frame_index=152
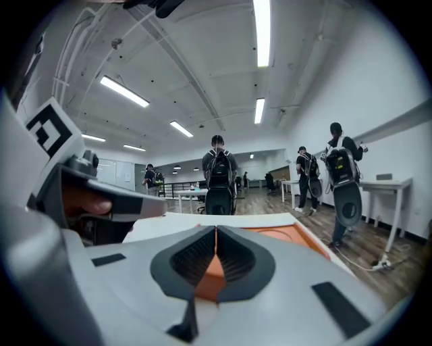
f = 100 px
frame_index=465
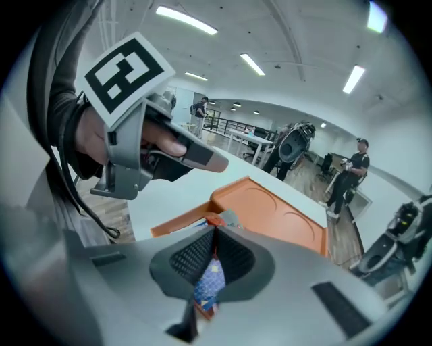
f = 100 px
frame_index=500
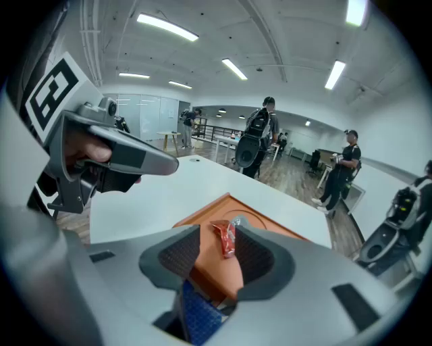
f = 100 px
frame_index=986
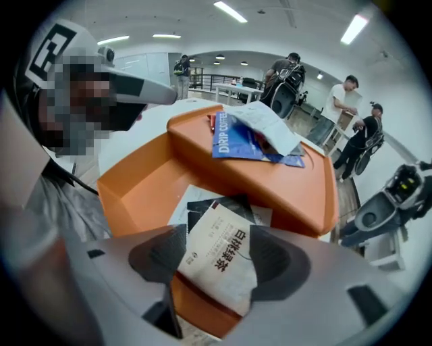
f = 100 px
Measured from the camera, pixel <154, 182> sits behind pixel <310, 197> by 0.06 m.
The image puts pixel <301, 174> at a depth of 0.10 m.
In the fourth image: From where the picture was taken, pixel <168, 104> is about 0.10 m away.
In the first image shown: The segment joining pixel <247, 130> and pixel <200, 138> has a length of 2.30 m.
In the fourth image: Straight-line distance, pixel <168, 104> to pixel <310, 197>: 0.19 m.
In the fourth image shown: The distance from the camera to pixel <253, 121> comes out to 0.11 m.
